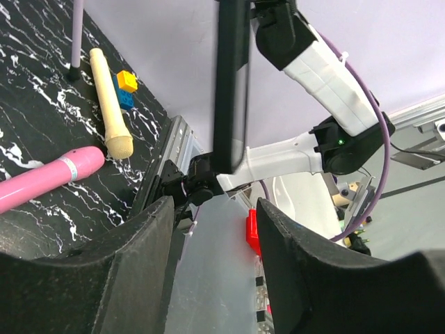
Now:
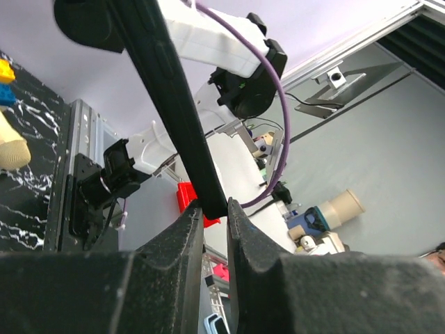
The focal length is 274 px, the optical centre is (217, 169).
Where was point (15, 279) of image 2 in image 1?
on the gripper
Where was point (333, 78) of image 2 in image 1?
[441, 129]
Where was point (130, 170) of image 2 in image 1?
[210, 178]
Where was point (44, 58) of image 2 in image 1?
[160, 78]
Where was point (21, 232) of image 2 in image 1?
[111, 210]
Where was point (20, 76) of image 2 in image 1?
[140, 89]
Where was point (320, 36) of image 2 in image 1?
[431, 82]
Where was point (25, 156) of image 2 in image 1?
[129, 150]
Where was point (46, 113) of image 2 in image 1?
[151, 121]
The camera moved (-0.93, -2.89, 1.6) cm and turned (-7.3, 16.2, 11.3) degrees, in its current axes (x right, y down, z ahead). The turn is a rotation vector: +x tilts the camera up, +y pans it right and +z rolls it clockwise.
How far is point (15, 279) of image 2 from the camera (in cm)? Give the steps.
In image 1: it moves with the camera, so can't triangulate
Estimated depth ≈ 3.1 cm
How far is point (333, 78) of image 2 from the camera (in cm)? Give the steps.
In image 1: (441, 129)
Lens distortion: small
Without the rotation = (441, 129) rotated by (7.3, -16.2, -11.3) degrees = (326, 71)
Disparity in x = 326 − 333 = -7 px, too small to triangulate
Estimated depth ≈ 81.7 cm
